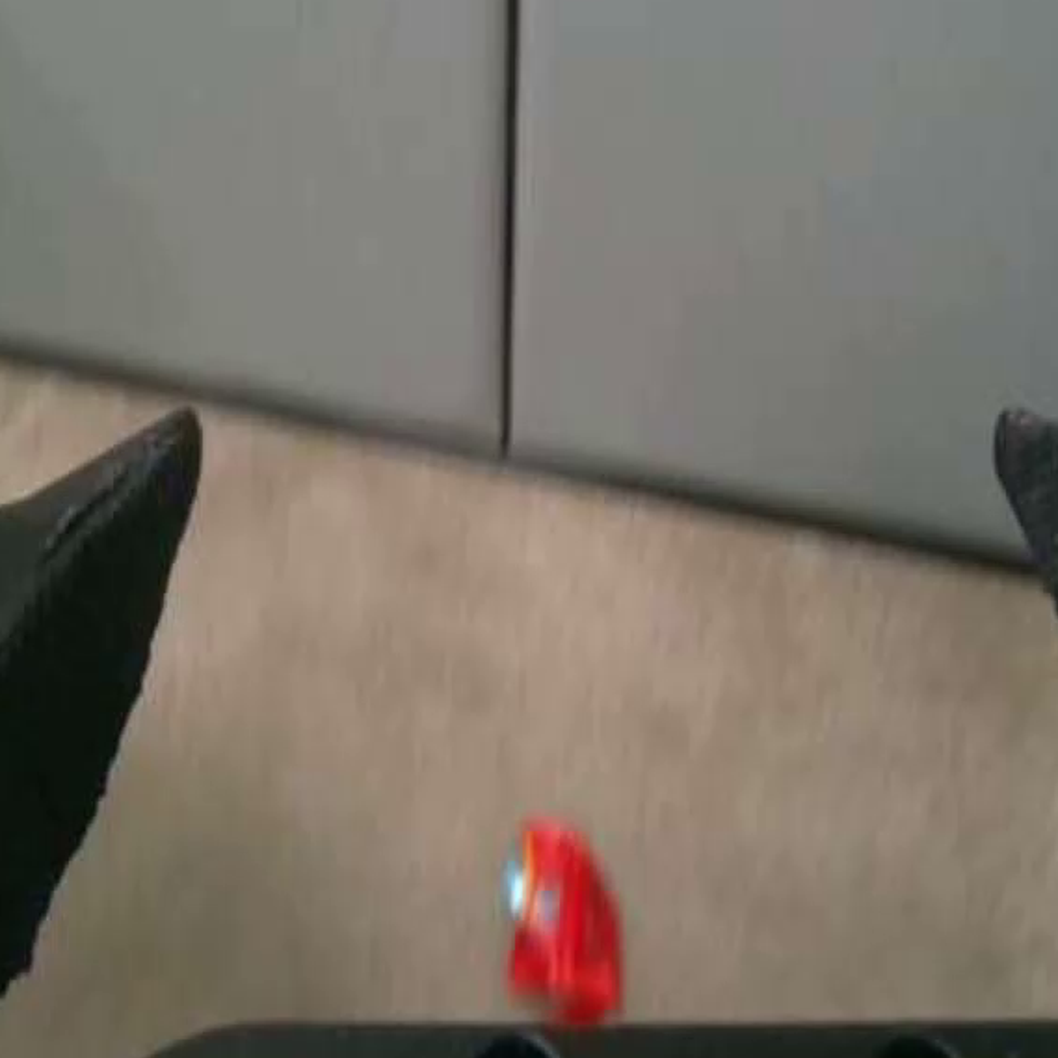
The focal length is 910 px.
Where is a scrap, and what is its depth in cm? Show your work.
Pixel: (562, 915)
Edges: (514, 924), (621, 924)
Apparent size = 621 - 514 = 107 px
Real size ≈ 5.1 cm
Depth = focal length × real size / apparent size = 910 × 5.1 / 107 = 43.4 cm
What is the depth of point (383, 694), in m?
0.513
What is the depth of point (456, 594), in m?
0.564
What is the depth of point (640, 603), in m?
0.563
